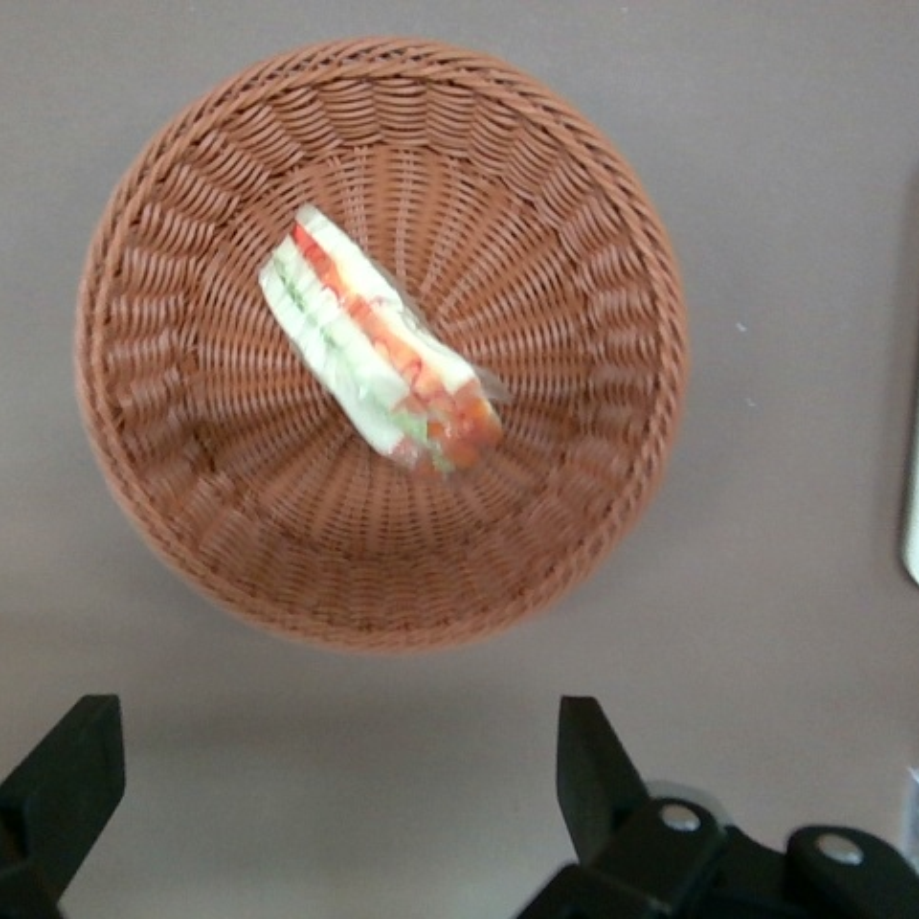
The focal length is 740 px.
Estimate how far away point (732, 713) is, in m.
0.470
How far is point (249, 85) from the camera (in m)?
0.328
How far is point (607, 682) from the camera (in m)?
0.464
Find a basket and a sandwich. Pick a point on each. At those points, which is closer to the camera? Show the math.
Basket: pixel (186, 517), depth ≈ 39.2 cm
Sandwich: pixel (376, 366), depth ≈ 29.5 cm
Compare the depths: 29.5 < 39.2
Answer: sandwich
